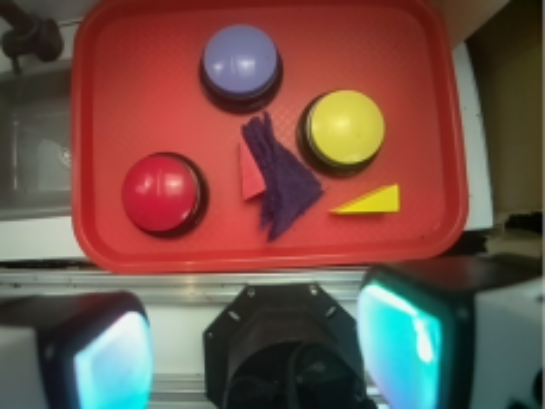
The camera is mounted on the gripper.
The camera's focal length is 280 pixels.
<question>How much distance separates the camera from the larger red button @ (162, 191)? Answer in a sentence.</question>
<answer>It's about 25.1 cm away.</answer>
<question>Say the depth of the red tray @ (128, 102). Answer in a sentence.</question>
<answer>That's 28.9 cm.</answer>
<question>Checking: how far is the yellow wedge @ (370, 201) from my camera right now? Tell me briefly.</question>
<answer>Roughly 26.0 cm from the viewpoint.</answer>
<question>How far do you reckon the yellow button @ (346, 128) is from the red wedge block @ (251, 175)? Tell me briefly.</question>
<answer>Just about 9.8 cm.</answer>
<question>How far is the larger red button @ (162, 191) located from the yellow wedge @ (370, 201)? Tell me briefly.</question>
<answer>19.1 cm or so.</answer>
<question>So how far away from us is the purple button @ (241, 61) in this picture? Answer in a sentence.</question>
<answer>It's about 25.9 cm away.</answer>
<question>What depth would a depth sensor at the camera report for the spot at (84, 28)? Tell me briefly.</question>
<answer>Roughly 28.2 cm from the viewpoint.</answer>
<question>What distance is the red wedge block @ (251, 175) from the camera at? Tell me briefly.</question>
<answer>Maybe 26.2 cm.</answer>
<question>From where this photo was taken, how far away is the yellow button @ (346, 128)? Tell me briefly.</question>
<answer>Maybe 25.7 cm.</answer>
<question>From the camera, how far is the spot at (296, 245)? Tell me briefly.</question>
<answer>Close to 28.7 cm.</answer>
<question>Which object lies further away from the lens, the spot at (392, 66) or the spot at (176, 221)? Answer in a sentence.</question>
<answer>The spot at (392, 66) is further away.</answer>
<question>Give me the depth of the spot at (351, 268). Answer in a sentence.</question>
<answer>The spot at (351, 268) sits about 28.0 cm away.</answer>
